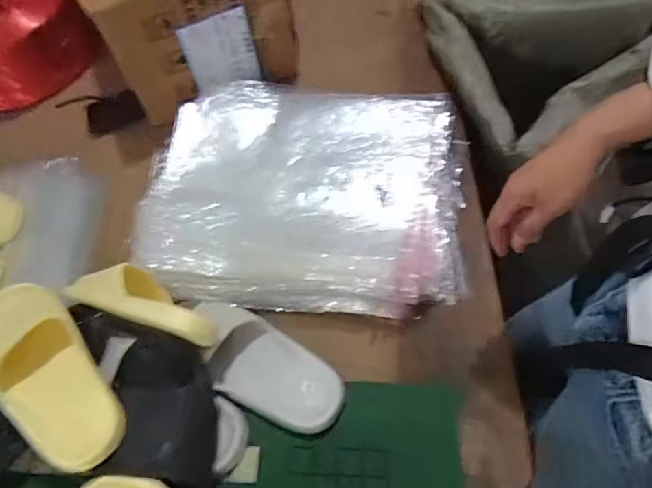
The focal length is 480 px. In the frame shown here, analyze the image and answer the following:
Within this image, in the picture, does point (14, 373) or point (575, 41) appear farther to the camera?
point (575, 41)

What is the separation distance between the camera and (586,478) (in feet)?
1.422

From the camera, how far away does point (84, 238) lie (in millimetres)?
770

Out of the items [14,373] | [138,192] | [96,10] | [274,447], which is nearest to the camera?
[14,373]

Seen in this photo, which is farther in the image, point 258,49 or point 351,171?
point 258,49

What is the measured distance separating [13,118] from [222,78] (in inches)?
16.52

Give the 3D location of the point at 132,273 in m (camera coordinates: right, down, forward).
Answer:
(-0.241, 0.037, 0.594)

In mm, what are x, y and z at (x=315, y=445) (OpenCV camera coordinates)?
(-13, 238, 559)

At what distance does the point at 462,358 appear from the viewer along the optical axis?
1.968 feet

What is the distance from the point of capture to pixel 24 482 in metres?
0.571

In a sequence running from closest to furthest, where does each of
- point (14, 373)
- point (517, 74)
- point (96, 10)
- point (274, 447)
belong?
point (14, 373) → point (274, 447) → point (96, 10) → point (517, 74)

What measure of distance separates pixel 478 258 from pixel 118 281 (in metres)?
0.482

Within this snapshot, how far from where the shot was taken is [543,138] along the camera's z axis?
718mm

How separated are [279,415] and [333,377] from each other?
79 mm

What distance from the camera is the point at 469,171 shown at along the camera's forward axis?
2.327ft

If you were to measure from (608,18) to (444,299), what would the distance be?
0.553 metres

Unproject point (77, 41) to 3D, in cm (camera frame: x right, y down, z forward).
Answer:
(-42.5, -34.7, 81.2)

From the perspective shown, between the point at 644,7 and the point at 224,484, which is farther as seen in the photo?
the point at 644,7

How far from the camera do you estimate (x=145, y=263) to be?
62.3cm

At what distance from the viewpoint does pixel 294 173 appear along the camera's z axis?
69.2cm

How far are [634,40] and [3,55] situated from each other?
1069 millimetres

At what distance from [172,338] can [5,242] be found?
1.194 feet

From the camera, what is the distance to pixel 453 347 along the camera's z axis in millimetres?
610
